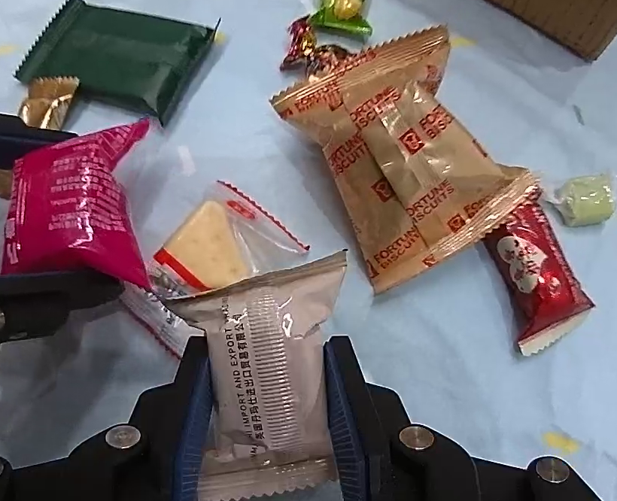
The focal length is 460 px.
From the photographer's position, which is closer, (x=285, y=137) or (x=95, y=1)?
(x=285, y=137)

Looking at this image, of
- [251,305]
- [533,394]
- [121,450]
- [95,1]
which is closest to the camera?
[121,450]

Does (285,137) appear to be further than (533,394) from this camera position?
Yes

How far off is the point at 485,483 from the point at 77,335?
0.464 ft

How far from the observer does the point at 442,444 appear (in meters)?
0.078

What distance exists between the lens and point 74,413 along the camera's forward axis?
14.4 centimetres

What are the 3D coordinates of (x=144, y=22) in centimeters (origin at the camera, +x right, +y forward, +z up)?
(-7.2, 18.0, 10.2)

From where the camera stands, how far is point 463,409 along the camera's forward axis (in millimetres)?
148

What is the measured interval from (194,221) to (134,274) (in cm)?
4.0

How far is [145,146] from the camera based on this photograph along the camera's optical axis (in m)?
0.174

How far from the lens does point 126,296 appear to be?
154mm

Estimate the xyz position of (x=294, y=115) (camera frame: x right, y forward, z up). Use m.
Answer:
(-0.004, 0.156, 0.047)

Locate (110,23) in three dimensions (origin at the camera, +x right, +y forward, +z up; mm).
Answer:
(-90, 181, 104)

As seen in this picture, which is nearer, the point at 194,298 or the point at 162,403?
the point at 162,403

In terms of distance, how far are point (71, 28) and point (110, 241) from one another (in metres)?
0.134

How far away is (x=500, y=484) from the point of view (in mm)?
72

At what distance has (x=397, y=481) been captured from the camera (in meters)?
0.074

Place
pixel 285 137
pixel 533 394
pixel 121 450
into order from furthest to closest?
pixel 285 137 → pixel 533 394 → pixel 121 450

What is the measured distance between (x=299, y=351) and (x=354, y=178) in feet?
0.206

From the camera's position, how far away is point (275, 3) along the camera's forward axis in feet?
0.638

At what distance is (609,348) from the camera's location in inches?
6.04

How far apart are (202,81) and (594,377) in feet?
0.653

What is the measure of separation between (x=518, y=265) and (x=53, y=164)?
0.155 m
